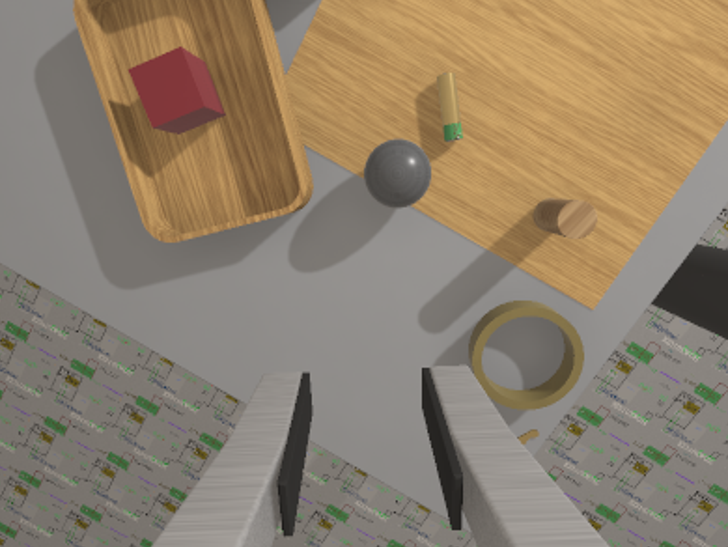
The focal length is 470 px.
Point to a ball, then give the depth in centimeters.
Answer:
[398, 174], 34.8 centimeters

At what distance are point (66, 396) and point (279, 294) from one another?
50.85 inches

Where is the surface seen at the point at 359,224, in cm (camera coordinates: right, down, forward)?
(-0.5, -4.2, 41.0)

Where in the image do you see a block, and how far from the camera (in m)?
(176, 92), 0.354 m

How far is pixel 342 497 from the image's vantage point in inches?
54.21

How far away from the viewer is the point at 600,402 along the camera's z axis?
1272 mm

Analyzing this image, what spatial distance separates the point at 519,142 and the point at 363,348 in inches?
8.67

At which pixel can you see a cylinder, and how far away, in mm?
[566,217], 337 mm

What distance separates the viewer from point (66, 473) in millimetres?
1426

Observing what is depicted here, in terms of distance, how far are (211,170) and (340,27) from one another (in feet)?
0.519

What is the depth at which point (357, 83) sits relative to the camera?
38.9 cm

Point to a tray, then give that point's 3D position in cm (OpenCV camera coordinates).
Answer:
(223, 36), at (-11.5, -19.2, 38.7)

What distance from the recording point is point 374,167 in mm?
355

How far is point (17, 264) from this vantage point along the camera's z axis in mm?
438

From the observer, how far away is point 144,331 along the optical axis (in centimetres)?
44.2

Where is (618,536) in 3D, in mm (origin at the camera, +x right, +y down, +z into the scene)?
(725, 751, 1340)

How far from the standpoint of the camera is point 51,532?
4.823ft

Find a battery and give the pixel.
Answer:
[448,107]
